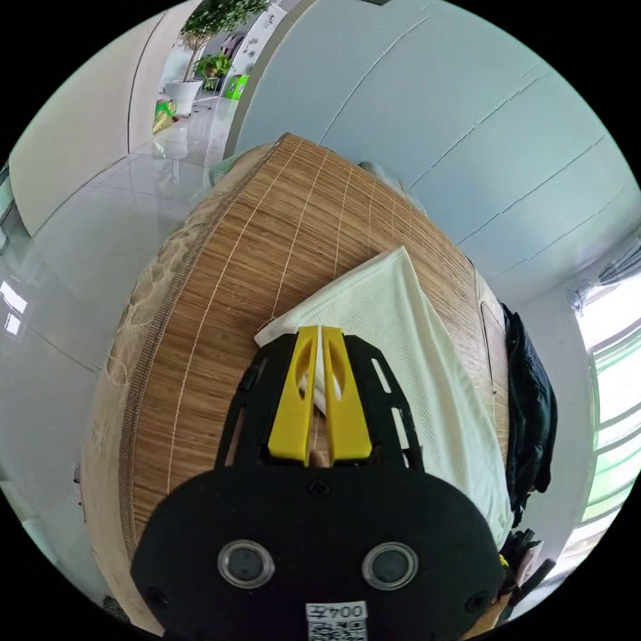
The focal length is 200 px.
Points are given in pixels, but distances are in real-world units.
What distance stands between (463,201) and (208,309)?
1629mm

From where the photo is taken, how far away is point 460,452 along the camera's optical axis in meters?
0.30

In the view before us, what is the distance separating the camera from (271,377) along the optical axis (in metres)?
0.08

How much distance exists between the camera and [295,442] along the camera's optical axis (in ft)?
0.20

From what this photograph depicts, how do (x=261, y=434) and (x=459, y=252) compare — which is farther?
(x=459, y=252)

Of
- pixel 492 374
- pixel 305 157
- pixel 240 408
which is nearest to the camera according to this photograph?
pixel 240 408

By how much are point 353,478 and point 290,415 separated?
33mm

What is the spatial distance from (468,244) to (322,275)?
5.458 feet

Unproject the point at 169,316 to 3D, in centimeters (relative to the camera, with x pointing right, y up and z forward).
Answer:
(-17.2, 0.6, 19.0)

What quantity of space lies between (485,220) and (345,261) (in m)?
1.53

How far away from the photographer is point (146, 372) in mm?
157

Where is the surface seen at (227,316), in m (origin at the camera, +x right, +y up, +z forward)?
(-0.113, 0.006, 0.226)

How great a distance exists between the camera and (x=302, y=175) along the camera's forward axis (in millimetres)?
399

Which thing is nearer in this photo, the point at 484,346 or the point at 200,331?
the point at 200,331

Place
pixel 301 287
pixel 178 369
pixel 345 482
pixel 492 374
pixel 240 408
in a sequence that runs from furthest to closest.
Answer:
pixel 492 374 → pixel 301 287 → pixel 178 369 → pixel 240 408 → pixel 345 482

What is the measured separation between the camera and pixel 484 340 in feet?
1.98

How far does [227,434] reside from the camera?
6.1 centimetres

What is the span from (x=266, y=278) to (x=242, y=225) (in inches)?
3.88

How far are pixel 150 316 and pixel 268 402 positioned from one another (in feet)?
0.69

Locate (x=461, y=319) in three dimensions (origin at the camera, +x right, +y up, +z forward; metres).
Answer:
(0.450, 0.010, 0.545)

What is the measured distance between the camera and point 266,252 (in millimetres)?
284

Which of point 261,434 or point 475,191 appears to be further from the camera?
point 475,191

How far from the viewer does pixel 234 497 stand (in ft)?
0.13
